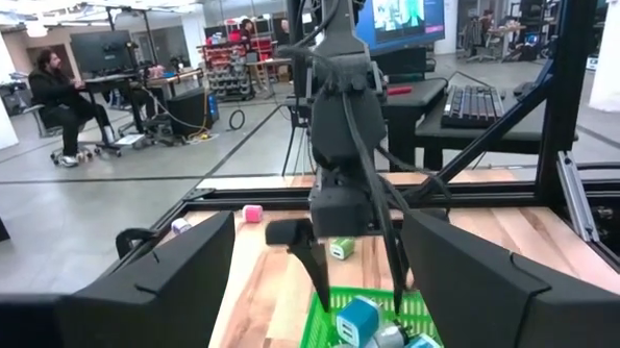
answer left or right: which way must the green basket at [415, 317] move to be horizontally centred in the image? left
Gripper stays still; the small teal-and-white plug block at [356, 321] moves. Left or right in the image to align? left
Down or up — which way should the gripper shift in the frame to retreat from the small teal-and-white plug block at [356, 321]? up
